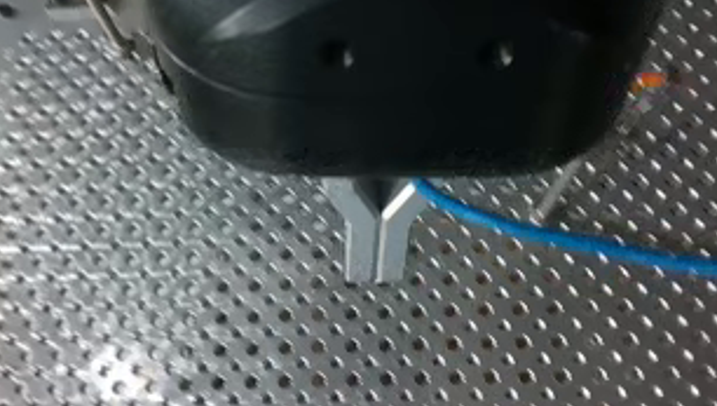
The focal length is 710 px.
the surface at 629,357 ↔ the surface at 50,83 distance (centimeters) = 41.8
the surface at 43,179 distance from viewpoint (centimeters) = 46.8
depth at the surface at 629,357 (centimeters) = 41.7
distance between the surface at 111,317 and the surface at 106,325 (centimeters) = 0.5
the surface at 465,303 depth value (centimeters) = 43.1
